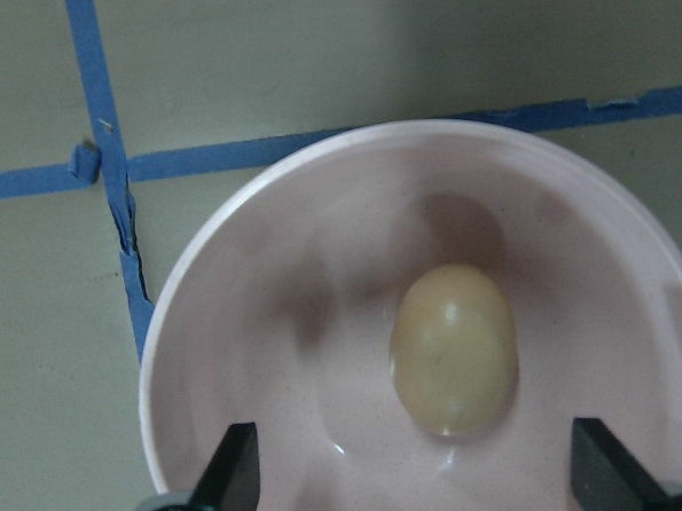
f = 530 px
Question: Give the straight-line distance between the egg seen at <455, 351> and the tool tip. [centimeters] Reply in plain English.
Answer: The distance from the fingertips to the egg seen at <455, 351> is 2.9 centimeters.

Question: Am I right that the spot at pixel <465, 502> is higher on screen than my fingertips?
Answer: No.

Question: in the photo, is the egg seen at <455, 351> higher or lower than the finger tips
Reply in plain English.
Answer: The egg seen at <455, 351> is higher in the photo.

